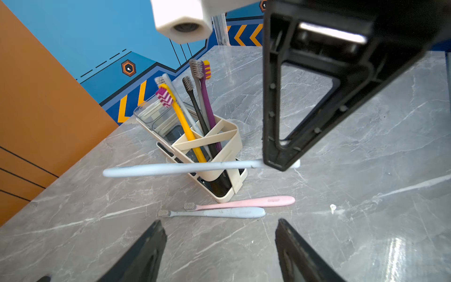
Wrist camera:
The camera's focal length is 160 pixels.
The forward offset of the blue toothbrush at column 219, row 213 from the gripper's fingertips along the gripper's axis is 4.6 inches.
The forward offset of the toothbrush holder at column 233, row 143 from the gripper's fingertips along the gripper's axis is 5.0 inches.
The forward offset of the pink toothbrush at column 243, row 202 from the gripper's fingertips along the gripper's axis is 5.0 inches.
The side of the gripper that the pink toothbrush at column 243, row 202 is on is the right.
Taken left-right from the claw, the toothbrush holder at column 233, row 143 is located 0.7 inches to the right.
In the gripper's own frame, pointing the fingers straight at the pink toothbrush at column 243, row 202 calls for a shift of 1.5 inches to the right and 4.7 inches down.
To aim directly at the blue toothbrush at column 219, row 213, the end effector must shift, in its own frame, down.
